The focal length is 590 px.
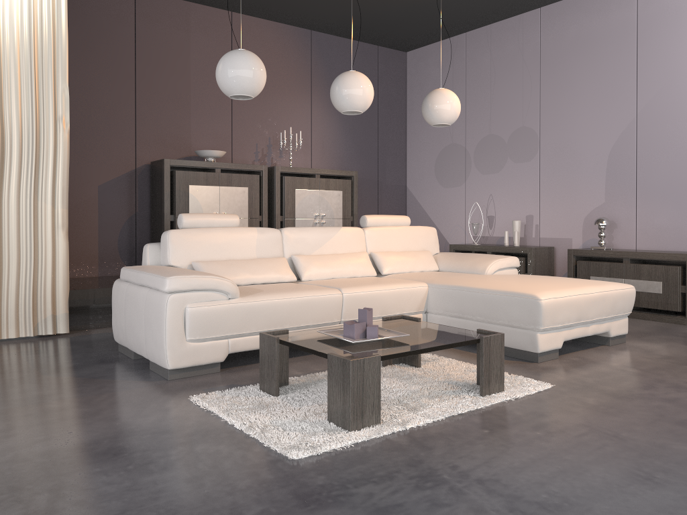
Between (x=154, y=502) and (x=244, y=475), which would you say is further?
(x=244, y=475)

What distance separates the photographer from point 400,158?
765 centimetres

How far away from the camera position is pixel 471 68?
6.83 m

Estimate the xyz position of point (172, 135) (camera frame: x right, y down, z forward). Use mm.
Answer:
(-1678, -908, 5841)

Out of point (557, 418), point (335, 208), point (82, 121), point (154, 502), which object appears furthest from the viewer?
point (335, 208)

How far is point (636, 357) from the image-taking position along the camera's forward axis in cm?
350

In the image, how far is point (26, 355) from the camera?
356 centimetres

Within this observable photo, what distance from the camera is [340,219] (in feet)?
21.5

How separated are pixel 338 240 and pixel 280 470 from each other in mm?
2582

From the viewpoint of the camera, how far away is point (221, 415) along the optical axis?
2.44m

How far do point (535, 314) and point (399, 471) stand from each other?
5.65 feet

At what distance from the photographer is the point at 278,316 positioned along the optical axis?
331 centimetres

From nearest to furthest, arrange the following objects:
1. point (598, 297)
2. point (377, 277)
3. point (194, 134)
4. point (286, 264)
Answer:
point (598, 297)
point (286, 264)
point (377, 277)
point (194, 134)

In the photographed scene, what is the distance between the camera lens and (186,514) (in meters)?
1.62

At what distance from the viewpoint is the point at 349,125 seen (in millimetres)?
7147

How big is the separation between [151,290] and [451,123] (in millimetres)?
2643

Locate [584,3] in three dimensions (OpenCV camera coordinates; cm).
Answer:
(231, -216, 570)

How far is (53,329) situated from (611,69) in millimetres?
5175

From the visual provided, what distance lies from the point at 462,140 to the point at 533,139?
965 millimetres

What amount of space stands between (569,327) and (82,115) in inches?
174

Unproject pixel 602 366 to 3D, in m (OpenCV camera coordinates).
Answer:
(1.43, 0.77, 3.29)

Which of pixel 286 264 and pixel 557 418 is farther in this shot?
pixel 286 264

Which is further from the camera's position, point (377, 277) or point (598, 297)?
point (377, 277)
